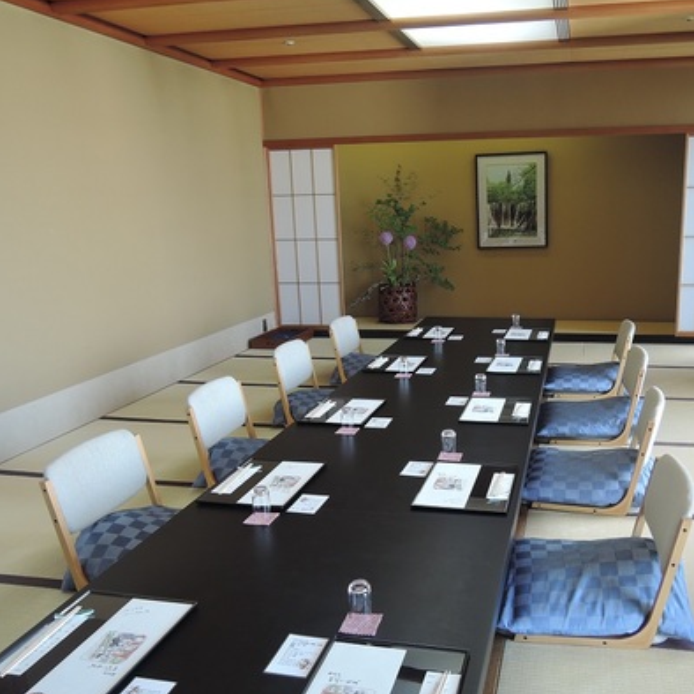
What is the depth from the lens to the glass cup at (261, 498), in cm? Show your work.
Opposite edges: (261, 483), (261, 513)
Physical size across the line of sight ≈ 9.6 cm
Apparent size = 513 - 483 = 30 px
Focal length ≈ 690 px
Depth = focal length * physical size / apparent size = 690 * 9.6 / 30 = 220.8 cm
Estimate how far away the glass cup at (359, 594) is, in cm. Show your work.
Opposite edges: (359, 578), (359, 614)
Physical size across the line of sight ≈ 8.6 cm
Apparent size = 614 - 578 = 36 px
Depth = focal length * physical size / apparent size = 690 * 8.6 / 36 = 164.8 cm
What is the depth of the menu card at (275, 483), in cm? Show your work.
Opposite edges: (237, 502), (323, 464)
Physical size across the line of sight ≈ 33.2 cm
Apparent size = sqrt((323 - 237)^2 + (502 - 464)^2) = 94 px
Depth = focal length * physical size / apparent size = 690 * 33.2 / 94 = 243.7 cm
